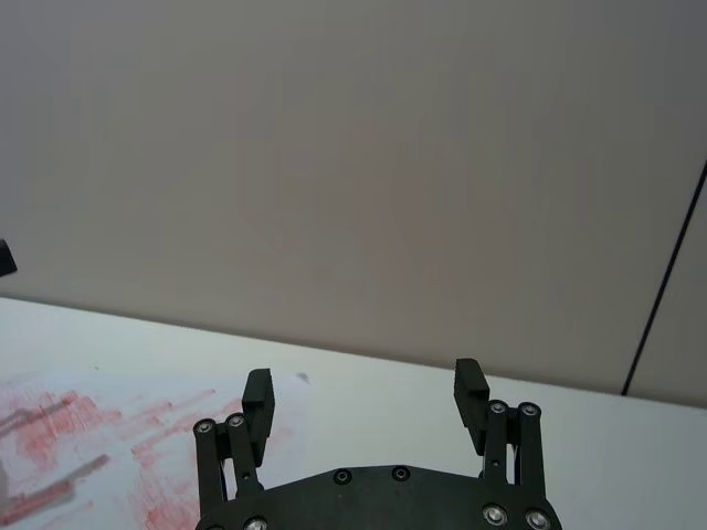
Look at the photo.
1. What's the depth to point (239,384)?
around 41.5 cm
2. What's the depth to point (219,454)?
around 14.2 cm
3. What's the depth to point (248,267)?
around 44.9 cm
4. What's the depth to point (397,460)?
around 34.8 cm
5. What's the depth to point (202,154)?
around 39.9 cm
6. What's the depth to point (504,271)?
around 38.4 cm
